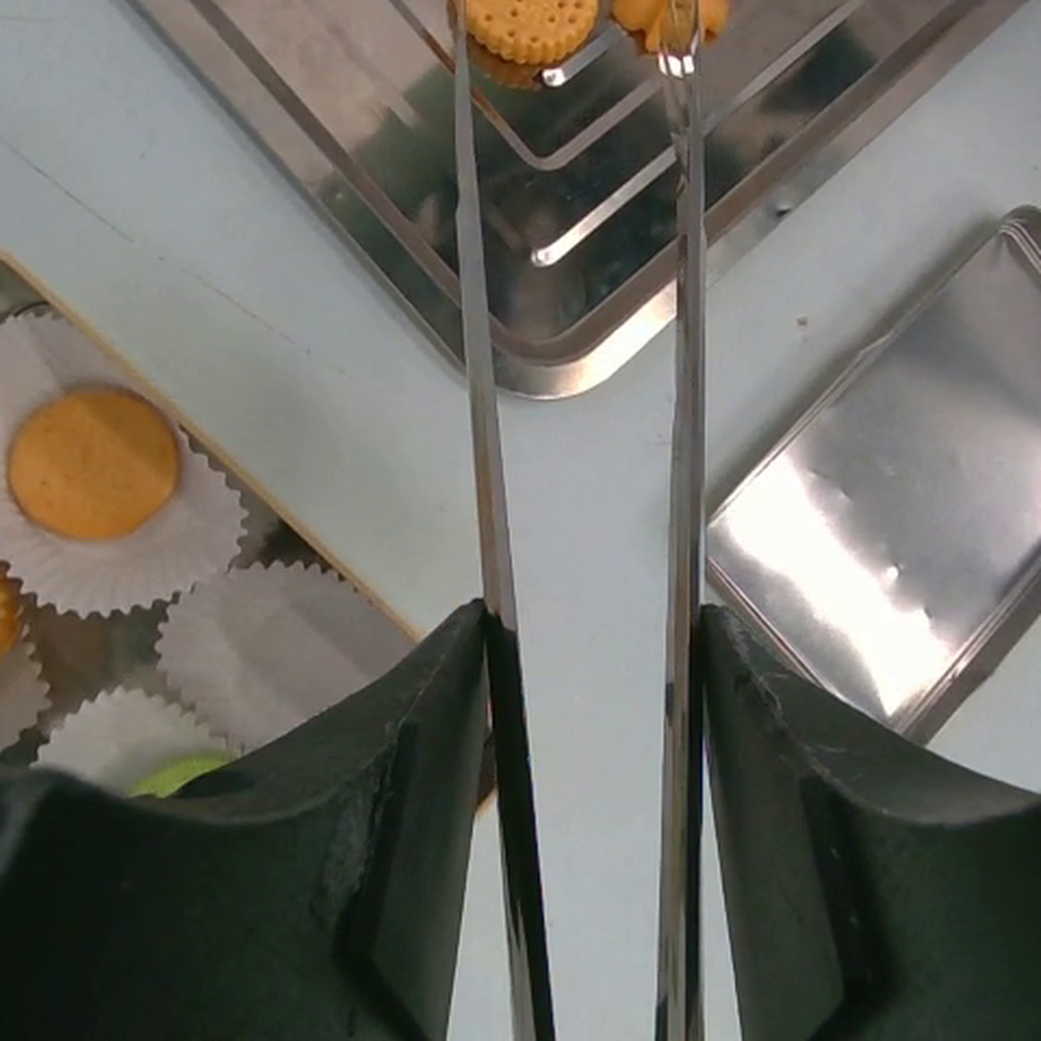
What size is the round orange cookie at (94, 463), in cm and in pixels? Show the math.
Real size ≈ 4.2 cm
Opposite edges: (94, 389), (94, 538)
Size in the image = 538 - 389 = 149 px
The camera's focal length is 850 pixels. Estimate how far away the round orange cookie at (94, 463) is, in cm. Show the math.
Depth = focal length × real size / size in the image = 850 × 4.2 / 149 = 24.0 cm
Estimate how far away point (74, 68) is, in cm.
24.9
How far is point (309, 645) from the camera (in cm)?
25.1
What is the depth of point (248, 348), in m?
0.260
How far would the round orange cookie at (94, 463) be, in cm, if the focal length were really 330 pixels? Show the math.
Depth = focal length × real size / size in the image = 330 × 4.2 / 149 = 9.3 cm
